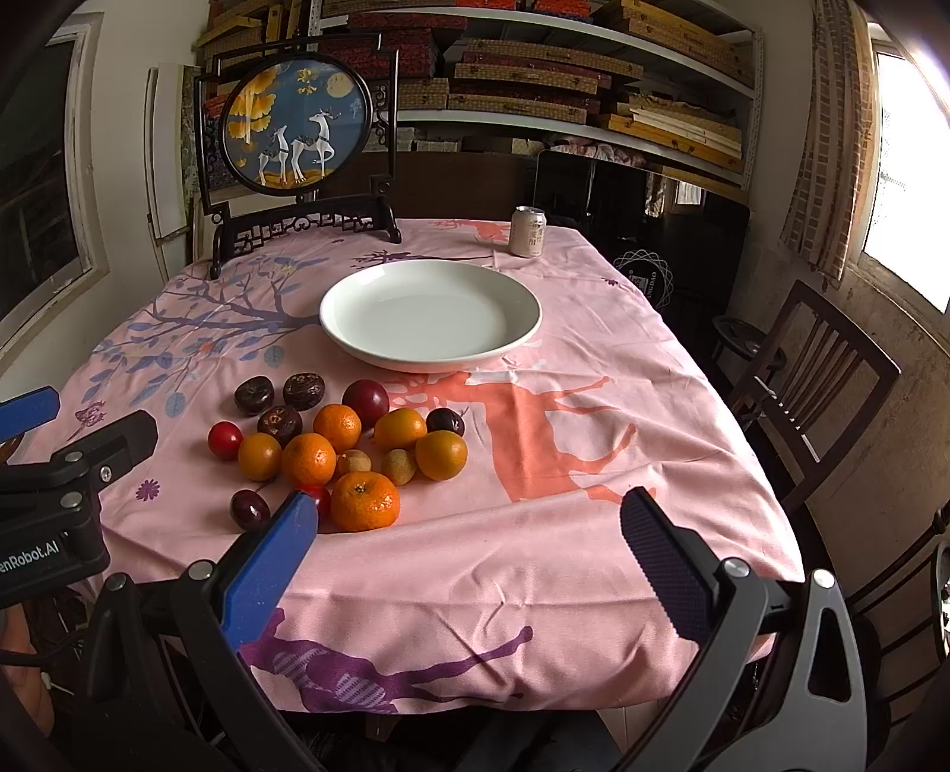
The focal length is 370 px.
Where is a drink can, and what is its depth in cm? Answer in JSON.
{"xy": [526, 239], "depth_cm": 62.7}
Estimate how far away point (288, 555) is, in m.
0.085
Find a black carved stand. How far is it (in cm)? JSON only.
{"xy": [357, 212], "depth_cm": 67.6}
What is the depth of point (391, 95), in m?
0.537
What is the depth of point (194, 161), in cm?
107.9
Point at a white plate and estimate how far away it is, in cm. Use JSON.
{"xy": [414, 315], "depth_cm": 43.5}
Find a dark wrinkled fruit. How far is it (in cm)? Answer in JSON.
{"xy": [255, 395], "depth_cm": 28.9}
